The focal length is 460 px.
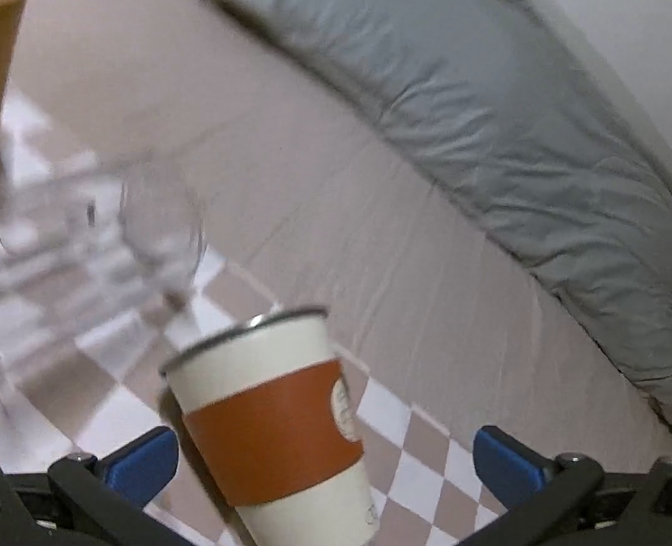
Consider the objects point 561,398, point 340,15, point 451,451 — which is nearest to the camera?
point 451,451

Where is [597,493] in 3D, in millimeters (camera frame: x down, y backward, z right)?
(44, -77, 55)

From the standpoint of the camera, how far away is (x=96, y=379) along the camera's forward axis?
193 millimetres

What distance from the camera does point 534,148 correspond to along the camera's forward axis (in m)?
0.782

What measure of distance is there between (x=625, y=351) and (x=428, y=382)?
0.648m

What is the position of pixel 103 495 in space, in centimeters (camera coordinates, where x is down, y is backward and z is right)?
(3.8, -6.7, -4.1)

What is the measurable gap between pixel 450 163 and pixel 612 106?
1.774 ft

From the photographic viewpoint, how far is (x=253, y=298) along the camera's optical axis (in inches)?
11.13

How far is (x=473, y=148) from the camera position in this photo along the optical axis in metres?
0.759

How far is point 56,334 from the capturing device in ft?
0.627

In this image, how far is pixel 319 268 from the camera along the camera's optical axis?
1.540 ft

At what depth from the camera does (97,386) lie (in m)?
0.192

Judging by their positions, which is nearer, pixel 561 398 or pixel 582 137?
pixel 561 398

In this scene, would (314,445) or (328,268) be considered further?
(328,268)

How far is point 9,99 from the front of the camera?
9.79 inches

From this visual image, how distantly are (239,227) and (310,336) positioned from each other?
27.1 centimetres

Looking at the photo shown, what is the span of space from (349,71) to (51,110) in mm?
502
